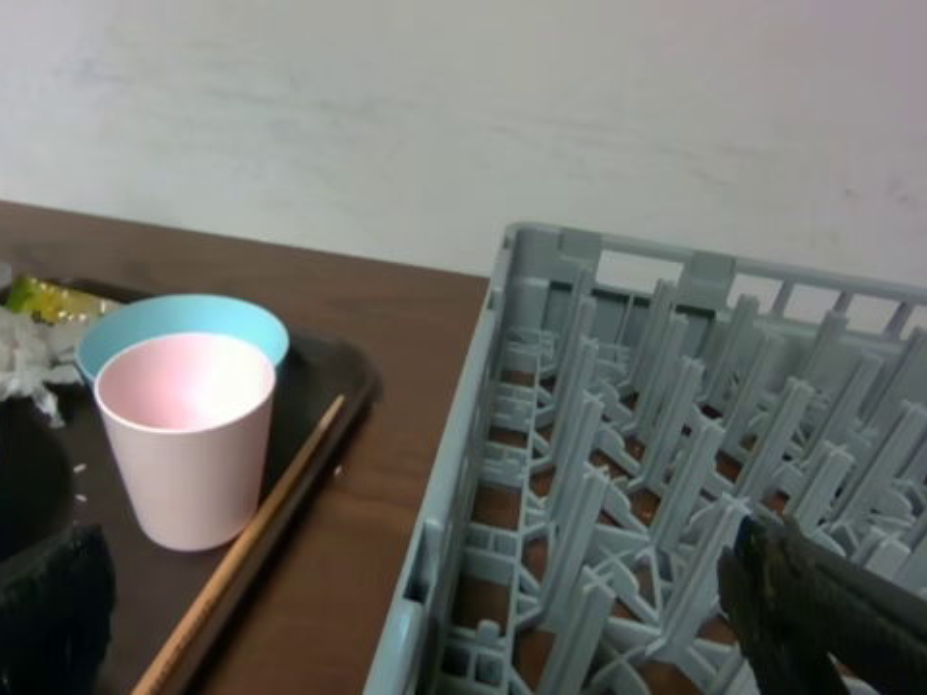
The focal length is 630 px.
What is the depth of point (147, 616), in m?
0.262
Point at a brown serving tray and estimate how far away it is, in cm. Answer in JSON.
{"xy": [325, 369], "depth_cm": 43.3}
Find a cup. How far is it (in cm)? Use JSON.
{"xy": [188, 383], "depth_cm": 30.4}
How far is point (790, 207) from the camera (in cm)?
54.2
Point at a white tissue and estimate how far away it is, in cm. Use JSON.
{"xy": [12, 350], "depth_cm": 37.2}
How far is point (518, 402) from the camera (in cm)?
41.2
